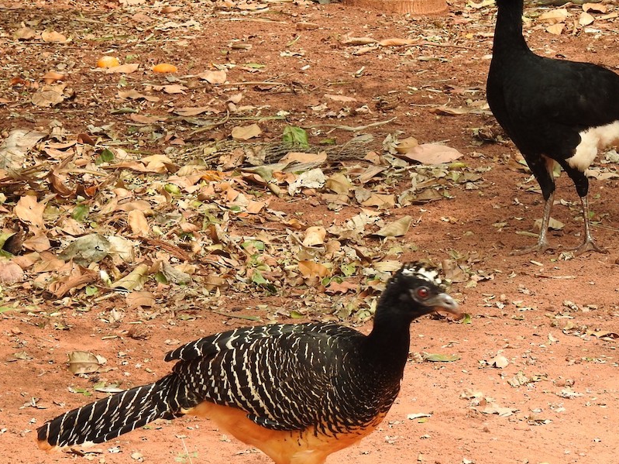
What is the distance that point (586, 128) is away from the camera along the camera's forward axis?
13.6 metres

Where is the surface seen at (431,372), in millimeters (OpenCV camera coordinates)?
(623, 718, 11339)

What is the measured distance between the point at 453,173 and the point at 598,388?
4880 millimetres

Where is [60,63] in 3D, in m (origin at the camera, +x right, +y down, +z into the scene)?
(-2.19, -1.48, 19.59)

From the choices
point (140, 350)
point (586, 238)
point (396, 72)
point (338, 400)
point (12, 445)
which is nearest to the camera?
point (338, 400)

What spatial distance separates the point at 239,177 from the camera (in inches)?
603

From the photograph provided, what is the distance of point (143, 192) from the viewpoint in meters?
14.6

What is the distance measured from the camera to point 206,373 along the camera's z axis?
8.54 meters

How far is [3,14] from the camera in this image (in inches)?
871

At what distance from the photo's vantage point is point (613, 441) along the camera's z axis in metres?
10.0

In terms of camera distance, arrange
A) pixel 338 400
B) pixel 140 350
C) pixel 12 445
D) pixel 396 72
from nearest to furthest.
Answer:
1. pixel 338 400
2. pixel 12 445
3. pixel 140 350
4. pixel 396 72

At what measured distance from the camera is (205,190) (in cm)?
1474

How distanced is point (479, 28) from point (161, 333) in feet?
32.5

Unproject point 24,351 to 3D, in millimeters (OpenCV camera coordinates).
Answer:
(-1465, 613, 11427)

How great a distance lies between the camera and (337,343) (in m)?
8.43

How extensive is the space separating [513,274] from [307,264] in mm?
1254

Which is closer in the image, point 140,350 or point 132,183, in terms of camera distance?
point 140,350

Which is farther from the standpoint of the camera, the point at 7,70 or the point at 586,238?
the point at 7,70

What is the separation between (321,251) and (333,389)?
5708 mm

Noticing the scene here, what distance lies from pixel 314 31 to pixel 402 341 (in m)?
13.3

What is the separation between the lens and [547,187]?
46.1 ft

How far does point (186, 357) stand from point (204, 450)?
143 cm

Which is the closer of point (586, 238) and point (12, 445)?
point (12, 445)
